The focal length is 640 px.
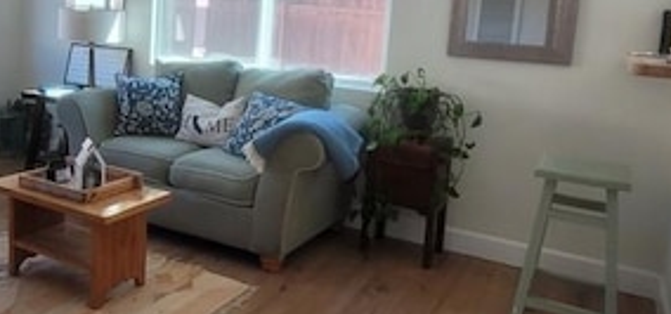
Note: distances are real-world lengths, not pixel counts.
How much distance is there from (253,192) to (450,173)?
1018mm

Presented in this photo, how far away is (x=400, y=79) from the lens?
11.3 ft

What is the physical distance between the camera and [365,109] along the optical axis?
356cm

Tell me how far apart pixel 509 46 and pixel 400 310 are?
1.37 metres

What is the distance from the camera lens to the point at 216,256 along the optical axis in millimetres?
3157

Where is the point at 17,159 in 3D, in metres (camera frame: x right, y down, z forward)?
(-2.33, 0.02, 4.45)

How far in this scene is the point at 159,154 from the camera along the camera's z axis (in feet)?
10.5

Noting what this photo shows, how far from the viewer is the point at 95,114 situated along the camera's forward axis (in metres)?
3.44

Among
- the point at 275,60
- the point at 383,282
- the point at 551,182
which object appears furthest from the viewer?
the point at 275,60

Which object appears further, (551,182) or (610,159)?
(610,159)

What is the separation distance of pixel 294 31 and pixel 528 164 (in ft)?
4.80

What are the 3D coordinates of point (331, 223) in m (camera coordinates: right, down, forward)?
(-0.04, 0.33, 3.44)

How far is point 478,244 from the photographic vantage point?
3504 millimetres

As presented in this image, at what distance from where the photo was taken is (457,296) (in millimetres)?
3006

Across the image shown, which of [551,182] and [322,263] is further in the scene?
[322,263]

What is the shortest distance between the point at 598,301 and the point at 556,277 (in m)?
0.27

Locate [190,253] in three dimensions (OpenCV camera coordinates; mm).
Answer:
(-725, 469, 3152)

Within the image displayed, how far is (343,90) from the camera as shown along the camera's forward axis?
3.62 metres

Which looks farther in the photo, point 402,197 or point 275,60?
point 275,60

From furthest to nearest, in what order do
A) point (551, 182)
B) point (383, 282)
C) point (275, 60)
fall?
point (275, 60) → point (383, 282) → point (551, 182)

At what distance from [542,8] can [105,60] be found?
285cm

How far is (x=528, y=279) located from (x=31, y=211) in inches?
81.4

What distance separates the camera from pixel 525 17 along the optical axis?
3.18 meters
